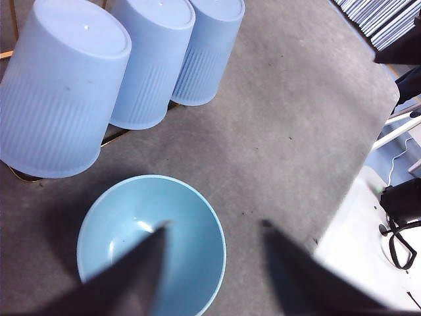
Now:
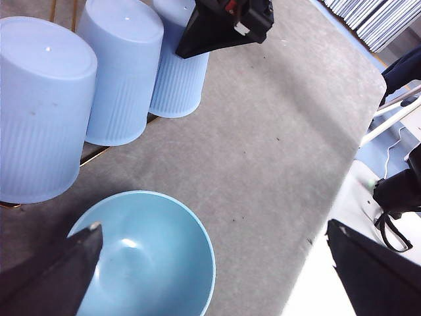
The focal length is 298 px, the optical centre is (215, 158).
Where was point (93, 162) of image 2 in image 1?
[111, 144]
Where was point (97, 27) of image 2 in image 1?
[132, 10]
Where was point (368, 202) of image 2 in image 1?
[375, 207]
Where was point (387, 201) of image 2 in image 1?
[394, 207]
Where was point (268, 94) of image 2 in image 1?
[284, 93]
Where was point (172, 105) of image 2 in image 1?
[191, 94]
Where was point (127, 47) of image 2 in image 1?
[160, 32]
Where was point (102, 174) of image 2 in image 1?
[119, 157]
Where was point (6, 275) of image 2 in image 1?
on the gripper
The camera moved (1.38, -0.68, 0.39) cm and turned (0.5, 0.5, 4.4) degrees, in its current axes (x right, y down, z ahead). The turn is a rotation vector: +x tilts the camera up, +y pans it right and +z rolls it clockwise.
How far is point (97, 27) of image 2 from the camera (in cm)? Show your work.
Match in image 1: (132, 10)
Lens distortion: small
Without the rotation = (132, 10) rotated by (-0.5, -0.5, -4.4) degrees = (119, 20)
Disparity in x = 119 - 97 = 22 px
Pixels from centre = 119 - 215 = -96 px
Depth = (focal length · move right - pixels from centre · move ahead) / disparity = (298 · 1.38 - (-96) · 0.39) / 22 = (411.24 - (-37.44)) / 22 = 448.68 / 22 = 20.4 cm
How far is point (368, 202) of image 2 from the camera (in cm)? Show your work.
Match in image 1: (375, 207)
Lens distortion: small
Without the rotation = (375, 207) rotated by (-0.5, -0.5, -4.4) degrees = (375, 197)
Disparity in x = 375 - 368 = 7 px, too small to triangulate
Depth by eye ≈ 49.7 cm
